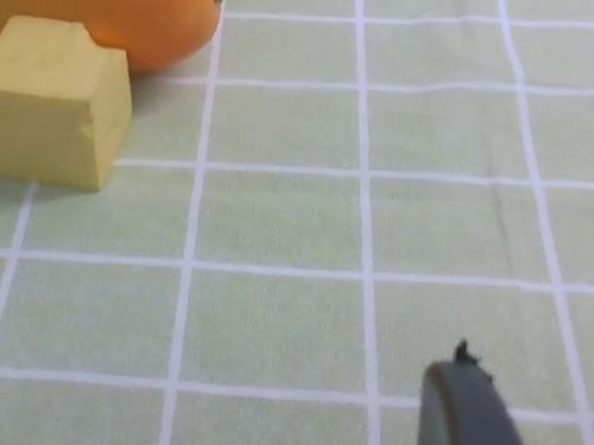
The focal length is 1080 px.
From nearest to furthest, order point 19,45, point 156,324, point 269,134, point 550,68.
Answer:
point 156,324
point 19,45
point 269,134
point 550,68

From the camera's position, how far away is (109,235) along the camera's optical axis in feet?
0.98

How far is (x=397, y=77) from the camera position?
352mm

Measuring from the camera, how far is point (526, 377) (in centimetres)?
27.3

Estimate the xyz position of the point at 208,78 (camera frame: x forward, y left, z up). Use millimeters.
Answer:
(347, 28, 47)

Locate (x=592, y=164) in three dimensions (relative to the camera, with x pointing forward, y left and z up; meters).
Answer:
(0.327, -0.085, 0.017)

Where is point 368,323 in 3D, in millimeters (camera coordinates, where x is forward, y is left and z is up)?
(282, -18, -26)

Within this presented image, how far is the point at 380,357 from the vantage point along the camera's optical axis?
0.901ft

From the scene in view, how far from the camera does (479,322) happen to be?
284 mm

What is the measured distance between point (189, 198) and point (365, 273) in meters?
0.06

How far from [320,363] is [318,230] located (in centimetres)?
4.5

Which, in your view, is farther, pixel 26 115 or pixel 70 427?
pixel 26 115

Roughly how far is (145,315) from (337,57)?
123mm

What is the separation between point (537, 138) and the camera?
334 mm

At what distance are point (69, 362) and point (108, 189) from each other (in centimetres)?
6.2

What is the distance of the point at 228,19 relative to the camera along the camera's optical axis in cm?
37.1

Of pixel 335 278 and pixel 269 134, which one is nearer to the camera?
pixel 335 278

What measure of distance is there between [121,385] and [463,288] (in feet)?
0.31

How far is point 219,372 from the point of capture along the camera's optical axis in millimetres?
269

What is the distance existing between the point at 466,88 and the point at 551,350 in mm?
102

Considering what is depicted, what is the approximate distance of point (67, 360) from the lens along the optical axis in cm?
26.8

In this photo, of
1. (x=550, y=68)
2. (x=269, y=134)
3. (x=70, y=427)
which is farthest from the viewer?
(x=550, y=68)
